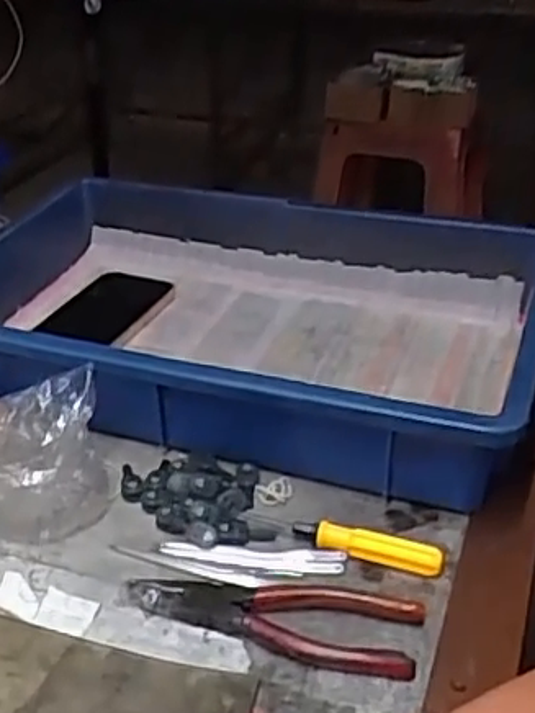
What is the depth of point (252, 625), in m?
0.472
